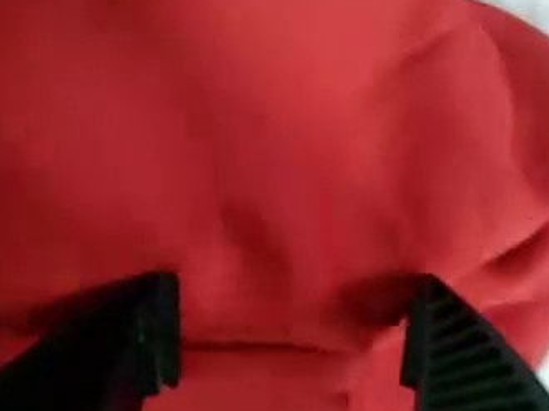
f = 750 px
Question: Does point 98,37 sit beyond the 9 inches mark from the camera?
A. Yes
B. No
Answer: B

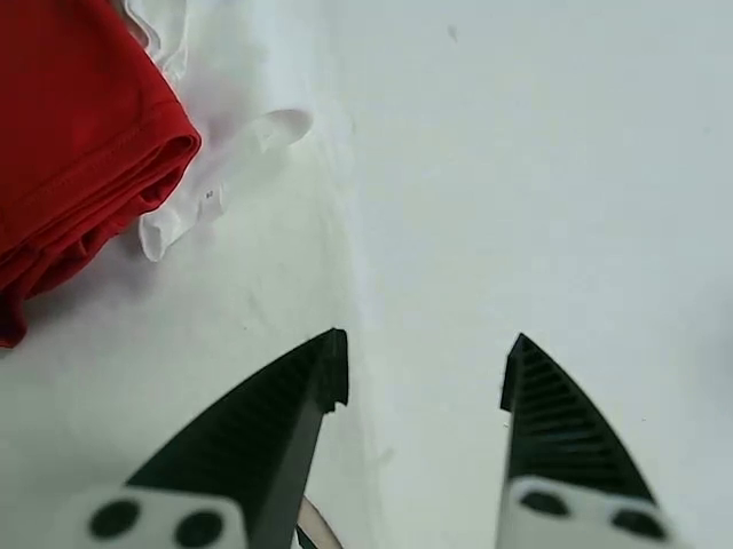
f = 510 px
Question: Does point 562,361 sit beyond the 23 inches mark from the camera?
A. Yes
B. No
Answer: B

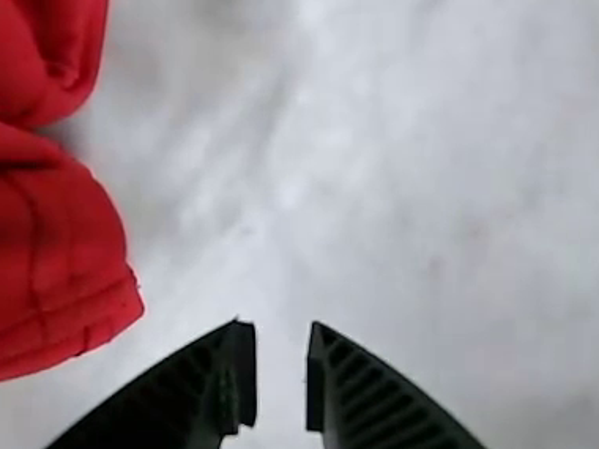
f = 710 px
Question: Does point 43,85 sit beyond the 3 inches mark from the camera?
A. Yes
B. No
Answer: A

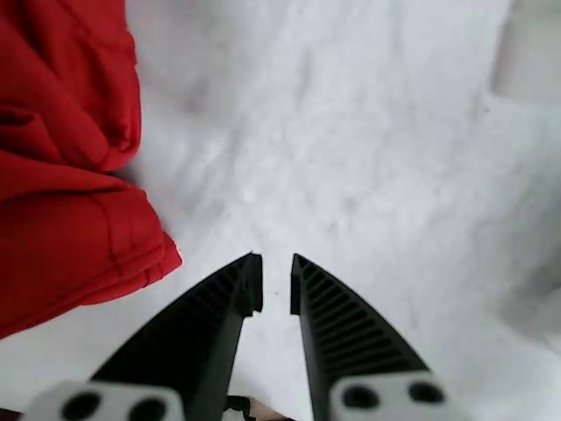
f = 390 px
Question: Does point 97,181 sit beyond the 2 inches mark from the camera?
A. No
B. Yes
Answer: B

